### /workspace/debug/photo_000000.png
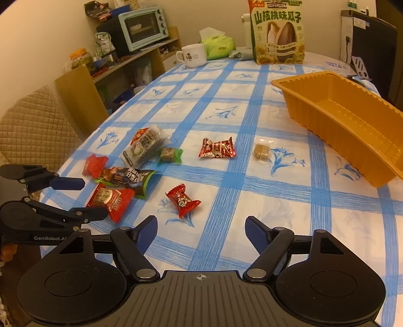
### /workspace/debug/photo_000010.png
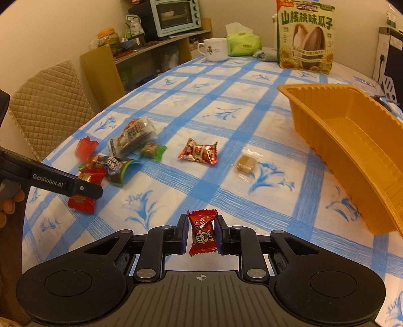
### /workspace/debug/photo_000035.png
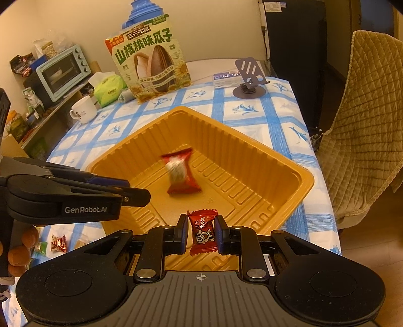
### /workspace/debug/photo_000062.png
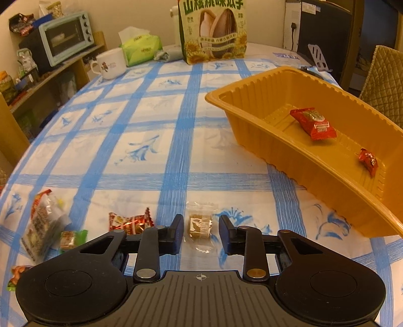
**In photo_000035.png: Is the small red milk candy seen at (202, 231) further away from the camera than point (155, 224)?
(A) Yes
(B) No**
B

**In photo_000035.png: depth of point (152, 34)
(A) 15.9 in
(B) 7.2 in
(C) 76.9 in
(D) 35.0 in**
A

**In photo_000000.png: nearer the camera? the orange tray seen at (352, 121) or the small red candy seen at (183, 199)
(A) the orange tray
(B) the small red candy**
B

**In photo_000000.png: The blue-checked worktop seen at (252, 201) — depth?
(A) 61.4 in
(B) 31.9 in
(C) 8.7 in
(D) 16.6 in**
C

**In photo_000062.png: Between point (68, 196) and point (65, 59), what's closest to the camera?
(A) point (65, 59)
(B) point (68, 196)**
B

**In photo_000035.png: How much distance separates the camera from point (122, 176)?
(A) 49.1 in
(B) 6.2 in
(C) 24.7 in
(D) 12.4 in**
D

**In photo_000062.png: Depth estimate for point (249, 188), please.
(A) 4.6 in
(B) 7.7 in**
B

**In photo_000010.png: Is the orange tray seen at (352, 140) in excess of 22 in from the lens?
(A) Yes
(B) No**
B

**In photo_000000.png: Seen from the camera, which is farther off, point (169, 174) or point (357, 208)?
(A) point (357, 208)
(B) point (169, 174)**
B

